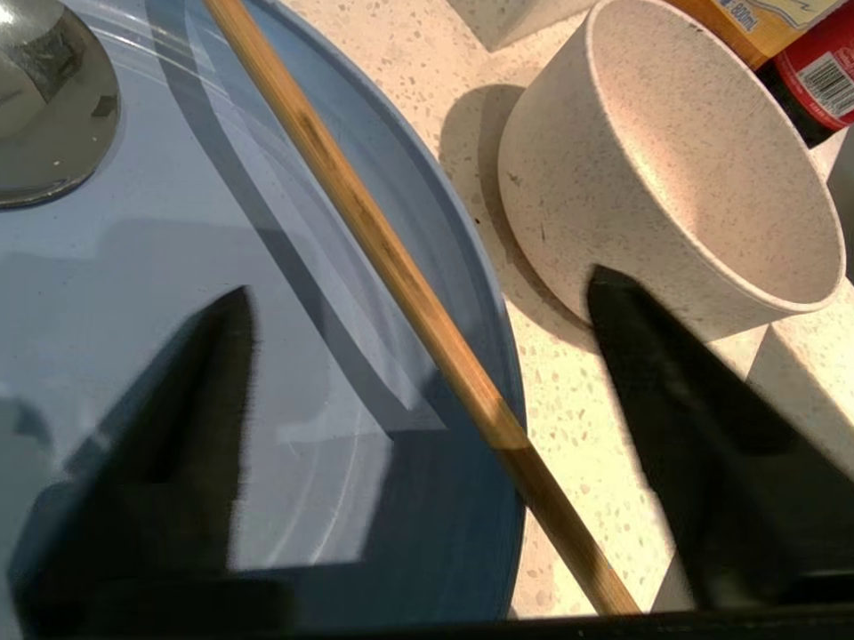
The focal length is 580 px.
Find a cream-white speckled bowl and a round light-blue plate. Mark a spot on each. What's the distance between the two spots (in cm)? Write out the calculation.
Cream-white speckled bowl: pixel (718, 220), depth ≈ 22.0 cm
Round light-blue plate: pixel (34, 299), depth ≈ 11.4 cm
Offset in the image plane ≈ 20.2 cm
Depth offset = 22.0 − 11.4 = 10.6 cm
Straight-line distance = √(offset in the image plane² + depth offset²) = √(20.2² + 10.6²) = 22.8 cm
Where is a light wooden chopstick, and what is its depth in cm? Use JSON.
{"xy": [275, 87], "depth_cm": 12.2}
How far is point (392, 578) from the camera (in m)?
0.126
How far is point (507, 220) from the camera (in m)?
0.194
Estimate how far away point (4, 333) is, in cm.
11.0
